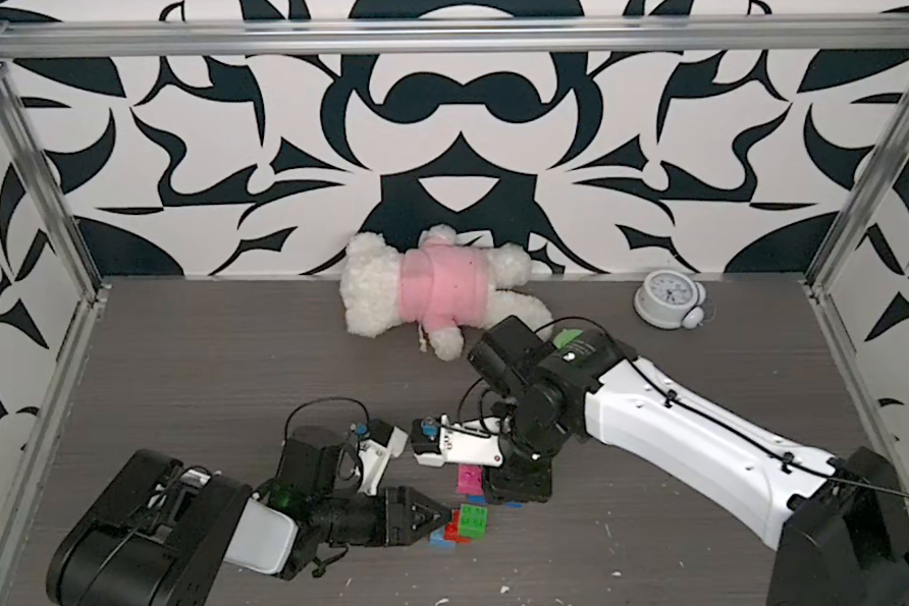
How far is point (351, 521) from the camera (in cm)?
85.4
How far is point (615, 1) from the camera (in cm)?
93.8
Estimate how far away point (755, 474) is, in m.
0.524
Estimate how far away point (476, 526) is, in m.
0.910
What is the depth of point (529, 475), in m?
0.776
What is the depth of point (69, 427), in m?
1.064
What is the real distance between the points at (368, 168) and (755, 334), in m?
0.648
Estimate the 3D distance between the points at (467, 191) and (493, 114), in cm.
12.8
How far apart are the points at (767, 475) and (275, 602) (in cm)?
59.1
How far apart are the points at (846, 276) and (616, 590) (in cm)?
68.1
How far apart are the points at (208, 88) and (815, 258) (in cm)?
96.9
